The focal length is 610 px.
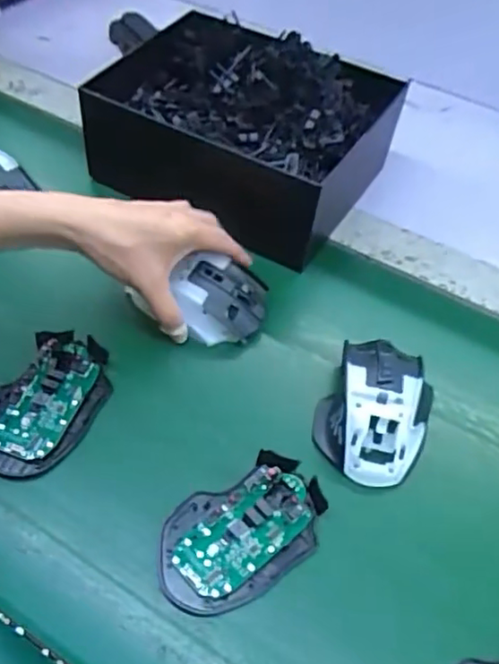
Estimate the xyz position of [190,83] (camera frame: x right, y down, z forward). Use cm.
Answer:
(-5.9, -23.5, 61.8)

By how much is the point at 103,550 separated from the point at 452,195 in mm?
471

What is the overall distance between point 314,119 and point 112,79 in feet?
0.619

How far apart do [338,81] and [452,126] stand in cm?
20.2

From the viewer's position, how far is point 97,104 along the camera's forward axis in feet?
1.786

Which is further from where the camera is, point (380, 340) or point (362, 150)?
point (362, 150)

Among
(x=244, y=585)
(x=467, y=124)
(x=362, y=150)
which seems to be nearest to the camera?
(x=244, y=585)

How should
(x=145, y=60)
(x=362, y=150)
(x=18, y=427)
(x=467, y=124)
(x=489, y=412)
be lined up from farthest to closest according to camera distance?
(x=467, y=124)
(x=145, y=60)
(x=362, y=150)
(x=489, y=412)
(x=18, y=427)

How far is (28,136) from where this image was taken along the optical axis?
66.7 centimetres

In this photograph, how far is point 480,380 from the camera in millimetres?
470

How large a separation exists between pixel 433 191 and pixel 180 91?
10.40 inches

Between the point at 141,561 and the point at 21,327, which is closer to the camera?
the point at 141,561

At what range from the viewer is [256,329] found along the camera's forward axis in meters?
0.480

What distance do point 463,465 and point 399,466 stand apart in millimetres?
68

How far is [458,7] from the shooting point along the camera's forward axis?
1026 millimetres

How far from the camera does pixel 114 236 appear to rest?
41.8 cm

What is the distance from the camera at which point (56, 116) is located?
26.81 inches

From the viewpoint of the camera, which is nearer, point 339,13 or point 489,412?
point 489,412

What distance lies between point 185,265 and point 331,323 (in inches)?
4.91

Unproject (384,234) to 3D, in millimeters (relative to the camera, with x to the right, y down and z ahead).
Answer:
(122, -86, 582)

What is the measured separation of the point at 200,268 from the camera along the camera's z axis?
47.9 centimetres

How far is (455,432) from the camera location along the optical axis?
455 millimetres

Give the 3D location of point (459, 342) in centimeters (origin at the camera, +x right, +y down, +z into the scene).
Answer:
(16.1, 1.0, 48.7)
